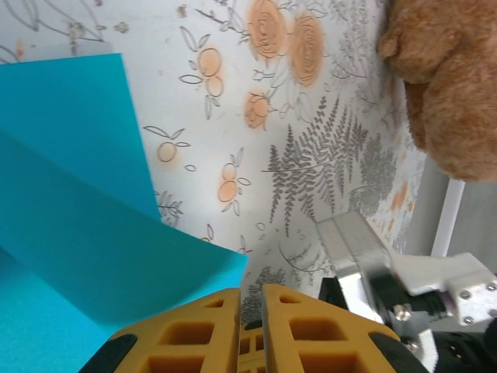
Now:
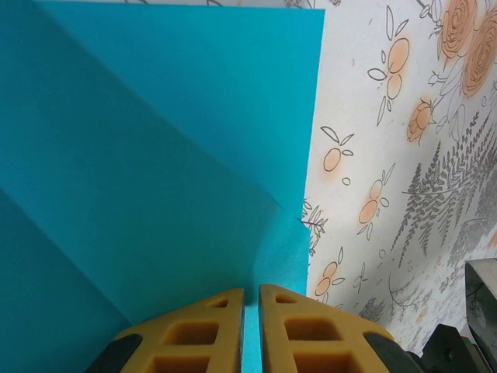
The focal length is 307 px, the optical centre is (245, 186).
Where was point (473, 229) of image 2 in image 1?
[365, 195]
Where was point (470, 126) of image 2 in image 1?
[321, 109]
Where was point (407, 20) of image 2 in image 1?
[208, 34]
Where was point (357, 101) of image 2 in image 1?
[177, 102]
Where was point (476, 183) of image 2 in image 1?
[350, 156]
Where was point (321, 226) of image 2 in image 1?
[176, 208]
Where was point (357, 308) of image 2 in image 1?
[250, 277]
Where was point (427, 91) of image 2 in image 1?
[255, 86]
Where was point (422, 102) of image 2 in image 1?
[252, 95]
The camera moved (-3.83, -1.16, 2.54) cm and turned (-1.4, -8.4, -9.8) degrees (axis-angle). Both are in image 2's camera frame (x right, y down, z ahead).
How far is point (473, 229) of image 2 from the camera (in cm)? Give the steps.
Same point in image 1: (365, 195)
Lens distortion: small
Corrected for the turn = (365, 195) rotated by (1.4, 8.4, 9.8) degrees = (417, 214)
Disparity in x = 417 − 473 = -56 px
Pixels from centre = 417 − 245 = 172 px
Depth = (focal length × move right − pixels from centre × move ahead) / disparity = (307 × (-3.83) − 172 × 2.54) / (-56) = (-1175.81 − 436.88) / (-56) = -1612.69 / (-56) = 28.8 cm
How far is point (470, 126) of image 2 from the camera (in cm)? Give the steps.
Same point in image 1: (321, 109)
Lens distortion: small
Corrected for the turn = (321, 109) rotated by (1.4, 8.4, 9.8) degrees = (385, 116)
Disparity in x = 385 − 470 = -85 px
Pixels from centre = 385 − 245 = 140 px
Depth = (focal length × move right − pixels from centre × move ahead) / disparity = (307 × (-3.83) − 140 × 2.54) / (-85) = (-1175.81 − 355.6) / (-85) = -1531.41 / (-85) = 18.0 cm
